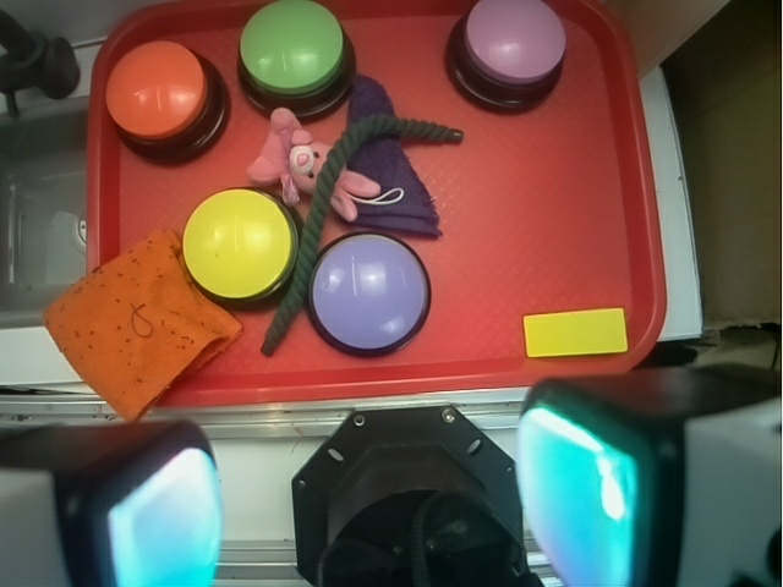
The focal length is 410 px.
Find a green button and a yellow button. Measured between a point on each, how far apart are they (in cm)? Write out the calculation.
Green button: pixel (291, 48), depth: about 26.3 cm
Yellow button: pixel (239, 243), depth: about 25.9 cm
Difference in the image plane: about 13.7 cm
Depth difference = 26.3 - 25.9 = 0.4 cm
Straight-line distance = sqrt(difference in the image plane^2 + depth difference^2) = sqrt(13.7^2 + 0.4^2) = 13.7 cm
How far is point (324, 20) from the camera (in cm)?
26.7
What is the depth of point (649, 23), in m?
0.26
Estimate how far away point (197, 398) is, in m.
0.27
